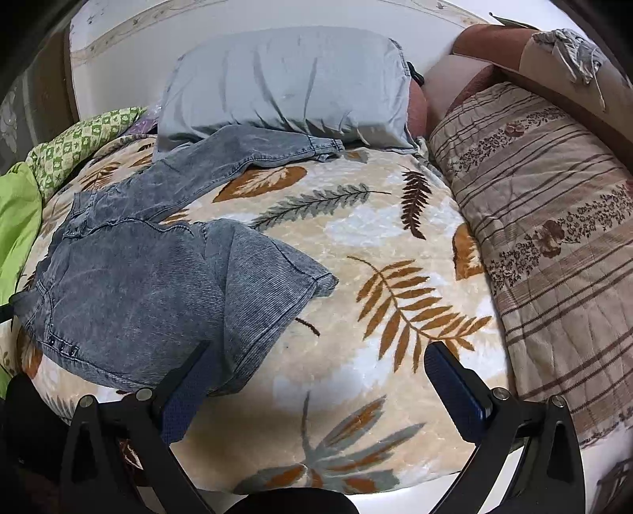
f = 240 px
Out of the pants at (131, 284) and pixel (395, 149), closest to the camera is the pants at (131, 284).
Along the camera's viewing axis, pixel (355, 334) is 0.227 metres out.
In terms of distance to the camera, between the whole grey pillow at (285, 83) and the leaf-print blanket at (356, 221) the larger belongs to the whole grey pillow.
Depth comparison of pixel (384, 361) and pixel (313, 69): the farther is pixel (313, 69).
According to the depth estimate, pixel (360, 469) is 0.153 metres from the camera.
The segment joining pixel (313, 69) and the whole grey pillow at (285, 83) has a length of 0.078 metres.
